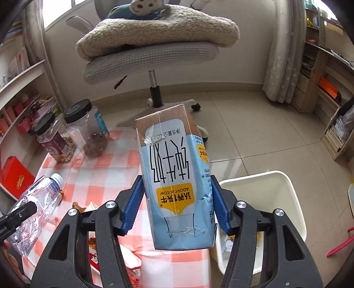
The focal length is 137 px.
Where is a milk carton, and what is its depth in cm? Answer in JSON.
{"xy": [177, 177], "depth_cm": 9.5}
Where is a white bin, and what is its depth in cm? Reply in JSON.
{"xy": [274, 194], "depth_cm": 29.8}
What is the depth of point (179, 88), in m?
1.138
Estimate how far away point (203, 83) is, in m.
1.106
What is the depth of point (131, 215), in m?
0.077
